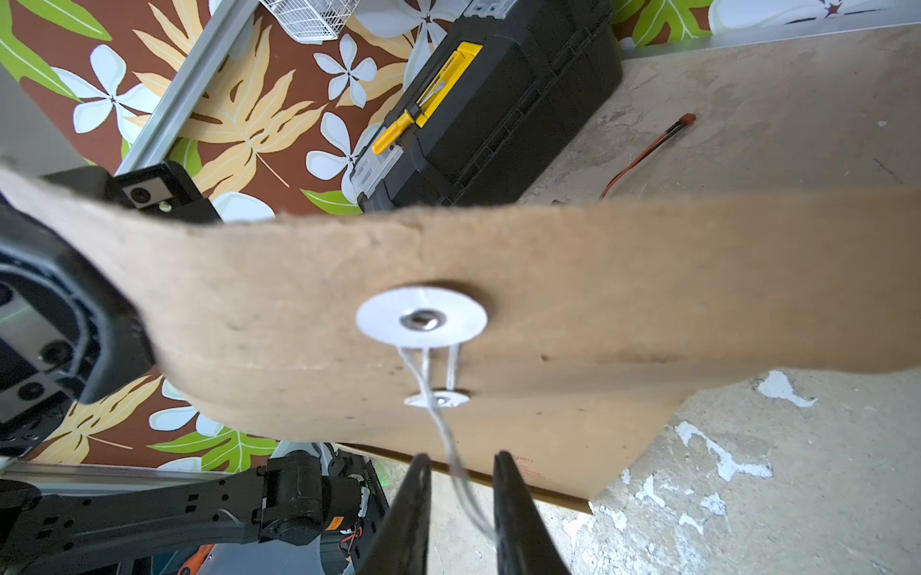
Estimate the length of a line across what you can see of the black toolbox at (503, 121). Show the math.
True size ≈ 23.4 cm
Opposite edges: (430, 57), (551, 162)
Size in pixels = √((551 − 430)² + (162 − 57)²) = 160 px
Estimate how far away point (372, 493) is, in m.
0.473
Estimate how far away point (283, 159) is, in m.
0.536
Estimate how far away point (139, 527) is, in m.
0.321
